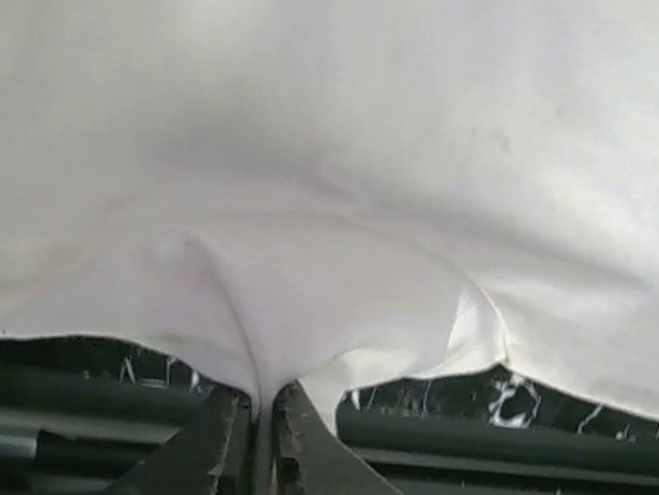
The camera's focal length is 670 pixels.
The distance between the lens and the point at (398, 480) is 3 inches.
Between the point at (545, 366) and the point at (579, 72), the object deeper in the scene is the point at (545, 366).
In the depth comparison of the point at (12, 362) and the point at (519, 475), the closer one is the point at (12, 362).
